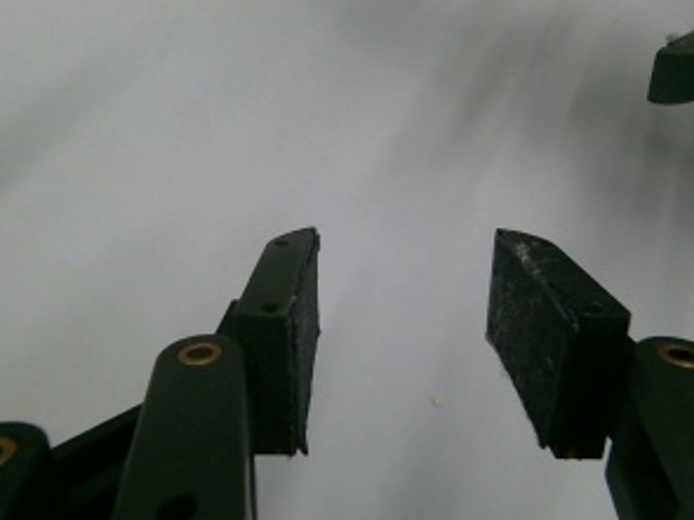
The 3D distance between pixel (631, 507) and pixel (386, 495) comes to 4 inches.
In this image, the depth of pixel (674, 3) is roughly 13 inches.
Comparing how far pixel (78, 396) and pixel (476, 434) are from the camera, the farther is pixel (476, 434).
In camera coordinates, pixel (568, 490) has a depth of 7 inches.
